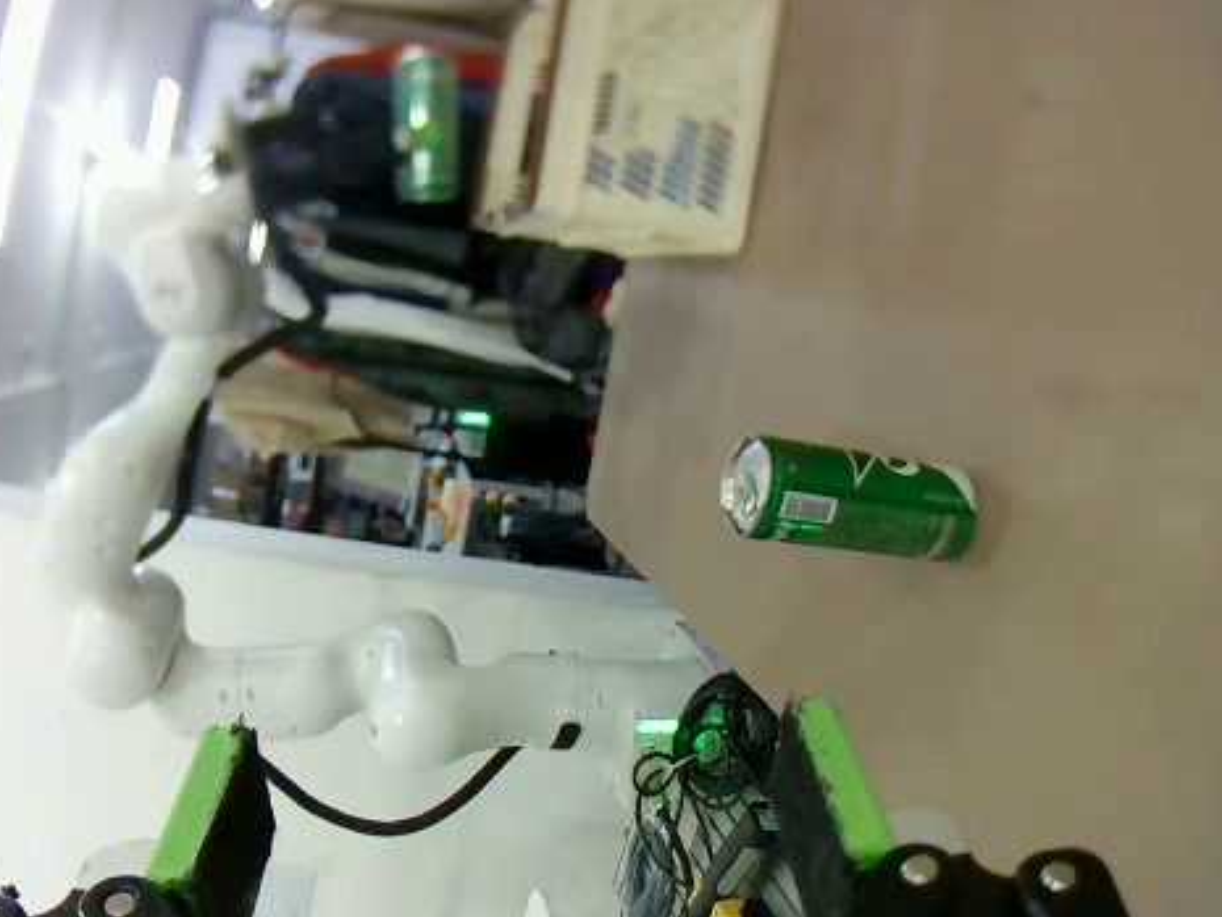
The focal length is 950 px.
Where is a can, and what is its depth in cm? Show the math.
Pixel: (787, 492)
Opposite edges: (843, 547), (854, 450)
Size in pixels = sqrt((854 - 843)^2 + (547 - 450)^2) = 98 px
Actual size: about 4.7 cm
Depth = focal length * actual size / size in pixels = 950 * 4.7 / 98 = 45.6 cm
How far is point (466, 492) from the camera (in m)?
3.063
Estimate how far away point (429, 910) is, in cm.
177.1
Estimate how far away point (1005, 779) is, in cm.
38.9
